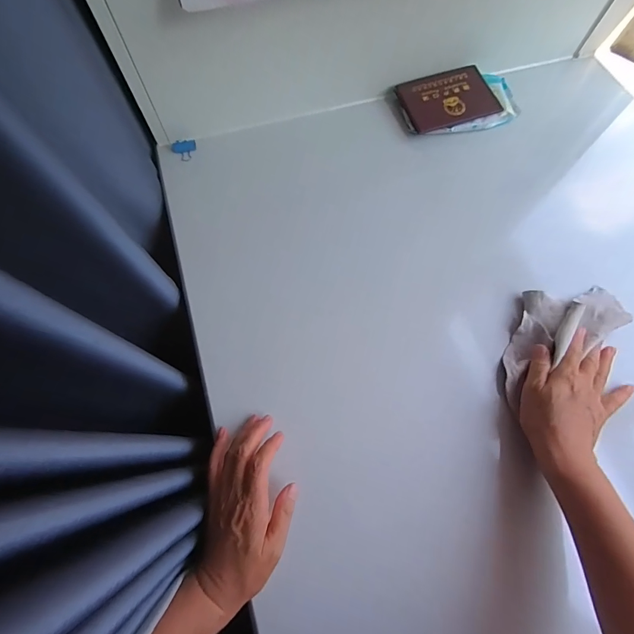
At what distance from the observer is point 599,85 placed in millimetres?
687

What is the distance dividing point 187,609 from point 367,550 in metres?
0.314

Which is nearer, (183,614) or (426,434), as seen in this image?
(183,614)

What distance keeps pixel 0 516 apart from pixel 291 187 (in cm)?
58.3

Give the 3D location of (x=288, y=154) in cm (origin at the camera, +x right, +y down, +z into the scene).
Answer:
(-5.0, -28.8, 61.0)

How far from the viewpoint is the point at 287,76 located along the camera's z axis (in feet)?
1.919

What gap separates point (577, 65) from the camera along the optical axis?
2.147 feet

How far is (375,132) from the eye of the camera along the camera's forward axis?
2.044 feet

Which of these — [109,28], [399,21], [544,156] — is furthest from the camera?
[544,156]

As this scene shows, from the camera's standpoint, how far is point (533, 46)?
0.624 m

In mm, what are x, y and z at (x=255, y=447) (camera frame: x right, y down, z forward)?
(-62, 132, 346)

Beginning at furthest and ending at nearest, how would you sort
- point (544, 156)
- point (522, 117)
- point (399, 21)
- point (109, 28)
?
1. point (544, 156)
2. point (522, 117)
3. point (399, 21)
4. point (109, 28)

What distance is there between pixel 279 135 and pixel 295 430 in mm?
523

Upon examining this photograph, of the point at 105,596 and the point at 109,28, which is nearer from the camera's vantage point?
the point at 105,596

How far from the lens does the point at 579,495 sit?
313mm

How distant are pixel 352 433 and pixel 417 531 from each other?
0.565 ft

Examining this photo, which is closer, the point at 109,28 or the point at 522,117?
the point at 109,28

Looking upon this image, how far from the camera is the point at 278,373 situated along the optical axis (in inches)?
25.02

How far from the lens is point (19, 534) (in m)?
0.152

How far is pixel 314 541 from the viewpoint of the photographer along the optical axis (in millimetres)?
551

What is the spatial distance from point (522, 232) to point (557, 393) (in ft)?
2.813

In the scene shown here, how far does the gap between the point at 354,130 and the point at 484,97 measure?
21.7 centimetres

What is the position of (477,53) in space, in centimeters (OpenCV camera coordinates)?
(29.2, -47.9, 62.6)
